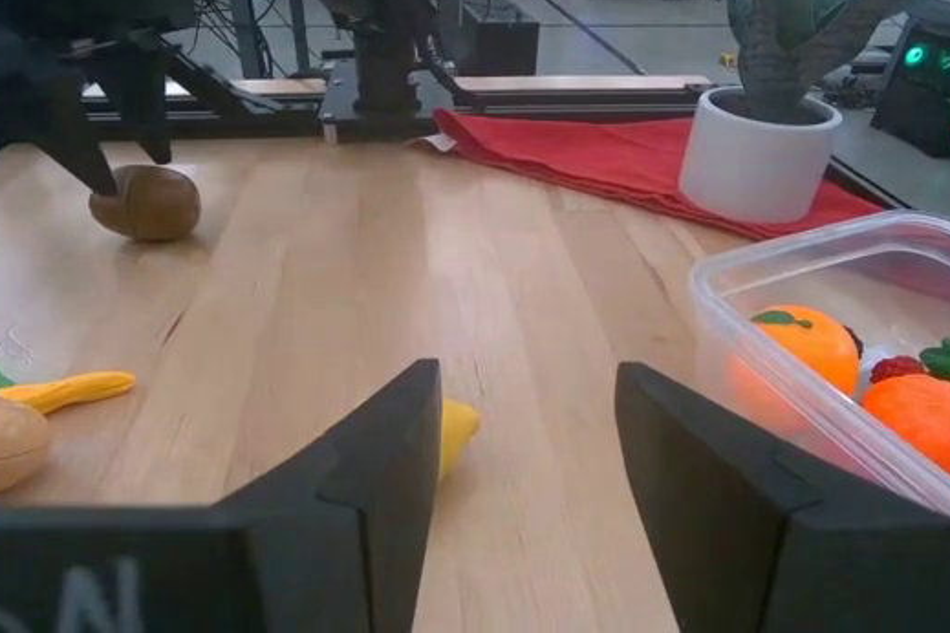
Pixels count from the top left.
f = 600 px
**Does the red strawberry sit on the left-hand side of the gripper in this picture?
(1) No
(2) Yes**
1

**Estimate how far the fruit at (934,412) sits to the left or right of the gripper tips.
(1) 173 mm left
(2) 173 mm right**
2

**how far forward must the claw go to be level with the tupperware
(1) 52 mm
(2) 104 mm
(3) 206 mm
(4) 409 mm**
3

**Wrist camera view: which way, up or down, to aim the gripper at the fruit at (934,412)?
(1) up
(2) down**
2

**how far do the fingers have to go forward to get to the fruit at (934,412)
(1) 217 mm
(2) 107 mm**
2

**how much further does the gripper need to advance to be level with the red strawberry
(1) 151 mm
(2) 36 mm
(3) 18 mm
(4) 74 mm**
1

